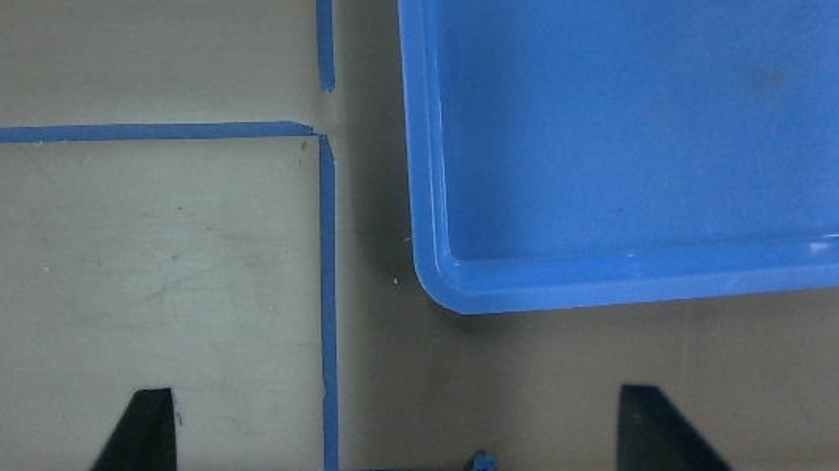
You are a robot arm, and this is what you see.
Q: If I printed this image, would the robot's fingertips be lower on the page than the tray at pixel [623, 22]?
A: Yes.
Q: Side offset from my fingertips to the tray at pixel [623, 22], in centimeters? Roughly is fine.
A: My estimate is 16 centimeters right.
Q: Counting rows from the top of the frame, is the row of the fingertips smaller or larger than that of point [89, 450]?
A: The row number is smaller for the fingertips.
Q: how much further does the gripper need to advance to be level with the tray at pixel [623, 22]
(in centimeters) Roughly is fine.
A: I'd say 31 centimeters.
